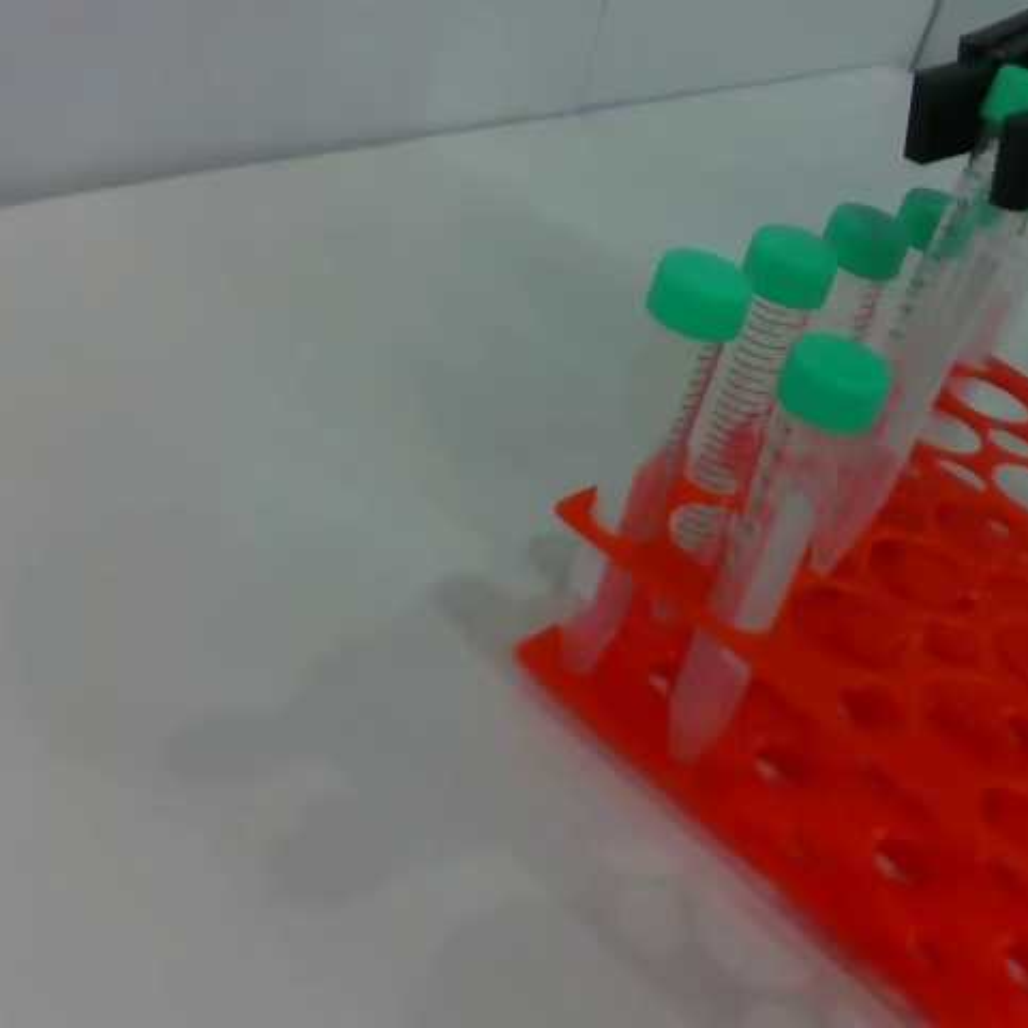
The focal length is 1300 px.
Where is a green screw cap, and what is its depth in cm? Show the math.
Pixel: (834, 380)
Opposite edges: (787, 360), (881, 406)
Size in pixels = √((881 − 787)² + (406 − 360)²) = 105 px
Physical size ≈ 2.0 cm
Distance = focal length × physical size ÷ size in pixels = 1300 × 2.0 ÷ 105 = 24.8 cm
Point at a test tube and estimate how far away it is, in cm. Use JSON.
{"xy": [701, 294], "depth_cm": 25.8}
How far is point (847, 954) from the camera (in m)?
0.29
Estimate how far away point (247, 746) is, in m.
0.28
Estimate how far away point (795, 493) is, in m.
0.27
